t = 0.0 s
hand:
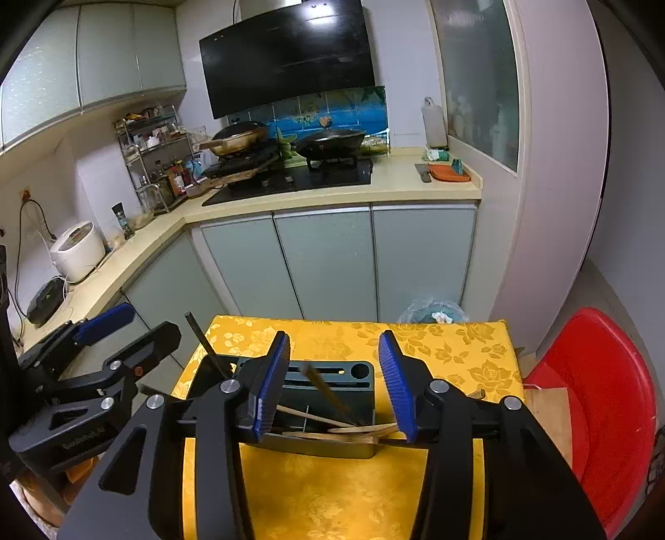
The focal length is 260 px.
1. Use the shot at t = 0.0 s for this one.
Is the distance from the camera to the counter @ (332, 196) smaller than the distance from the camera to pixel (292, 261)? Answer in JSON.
{"result": true}
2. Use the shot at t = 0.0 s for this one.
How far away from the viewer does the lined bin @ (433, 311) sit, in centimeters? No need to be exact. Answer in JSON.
{"result_cm": 103}
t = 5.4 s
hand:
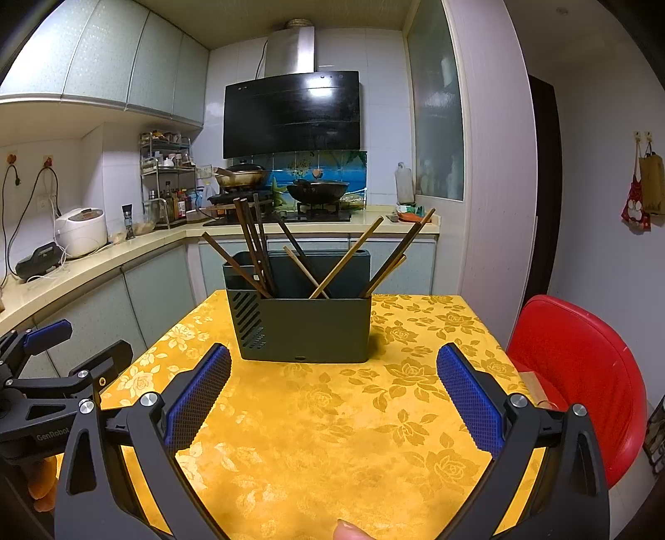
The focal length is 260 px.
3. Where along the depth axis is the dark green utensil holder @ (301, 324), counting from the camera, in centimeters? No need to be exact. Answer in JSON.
{"result_cm": 36}
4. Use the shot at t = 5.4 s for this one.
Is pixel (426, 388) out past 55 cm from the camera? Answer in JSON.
{"result": false}
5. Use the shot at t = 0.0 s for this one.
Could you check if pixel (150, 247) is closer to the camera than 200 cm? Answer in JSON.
{"result": true}
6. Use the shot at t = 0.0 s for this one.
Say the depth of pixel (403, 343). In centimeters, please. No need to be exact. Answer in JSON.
{"result_cm": 45}
